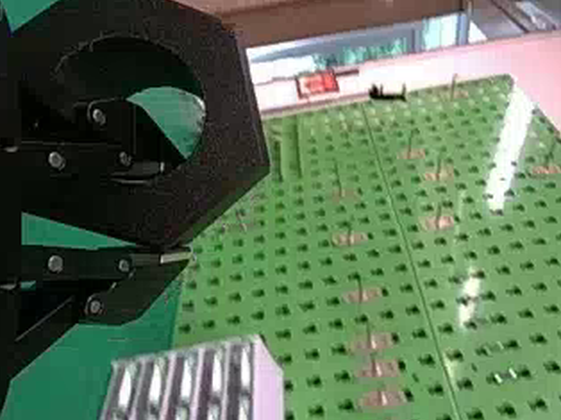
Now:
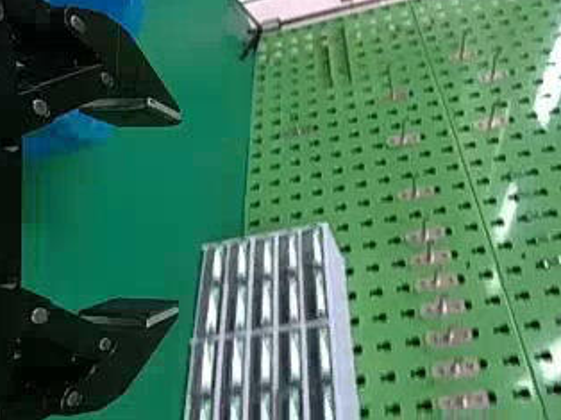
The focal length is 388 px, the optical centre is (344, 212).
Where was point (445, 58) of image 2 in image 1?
[393, 156]
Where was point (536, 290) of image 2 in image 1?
[490, 409]
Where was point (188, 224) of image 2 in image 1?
[97, 338]
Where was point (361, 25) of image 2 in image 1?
[315, 123]
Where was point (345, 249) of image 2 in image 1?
[285, 359]
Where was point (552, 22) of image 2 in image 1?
[491, 127]
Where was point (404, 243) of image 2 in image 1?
[349, 353]
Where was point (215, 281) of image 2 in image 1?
[119, 411]
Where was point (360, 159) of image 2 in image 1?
[305, 258]
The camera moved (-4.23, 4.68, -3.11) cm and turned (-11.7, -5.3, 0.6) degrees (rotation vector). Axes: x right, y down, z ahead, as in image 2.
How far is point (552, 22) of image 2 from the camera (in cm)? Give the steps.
In image 1: (491, 127)
Lens distortion: small
Corrected for the turn = (491, 127) rotated by (11.7, 5.3, -0.6) degrees = (545, 31)
Shift in y = 31 - 22 = 9 px, too small to triangulate
Depth by eye ≈ 100.4 cm
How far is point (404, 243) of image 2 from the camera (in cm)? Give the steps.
In image 1: (349, 353)
Lens distortion: small
Corrected for the turn = (349, 353) rotated by (11.7, 5.3, -0.6) degrees = (385, 269)
Shift in y = 269 - 243 = 26 px
Pixels from centre = 269 - 212 = 57 px
Depth = (focal length × move down - pixels from centre × move ahead) / shift = (388 × 4.68 - 57 × (-3.11)) / 26 = (1815.84 - (-177.27)) / 26 = 1993.11 / 26 = 76.7 cm
